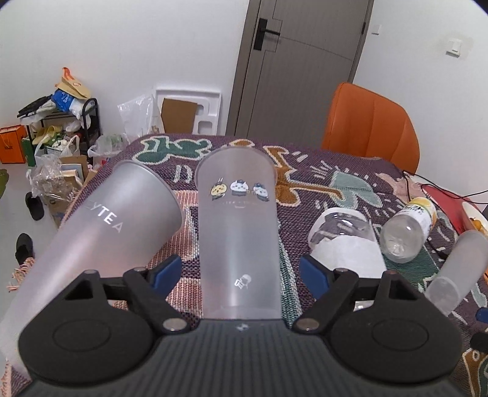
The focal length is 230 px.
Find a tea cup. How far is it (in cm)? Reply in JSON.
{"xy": [100, 232], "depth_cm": 13.7}
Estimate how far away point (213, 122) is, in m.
1.527
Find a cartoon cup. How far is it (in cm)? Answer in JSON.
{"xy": [239, 232], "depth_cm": 16.1}
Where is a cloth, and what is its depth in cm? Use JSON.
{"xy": [320, 189], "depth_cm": 34.0}
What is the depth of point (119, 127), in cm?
147.5
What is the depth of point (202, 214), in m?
0.181
